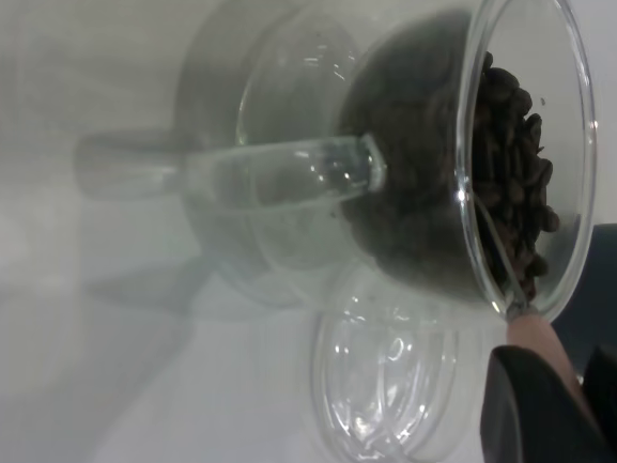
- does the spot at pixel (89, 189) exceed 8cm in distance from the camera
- yes
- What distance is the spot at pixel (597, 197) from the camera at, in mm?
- 465mm.
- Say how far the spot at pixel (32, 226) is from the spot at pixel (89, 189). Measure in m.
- Looks like 0.017m.
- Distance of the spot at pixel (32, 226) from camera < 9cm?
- no
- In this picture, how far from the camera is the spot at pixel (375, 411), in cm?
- Around 26.5cm.
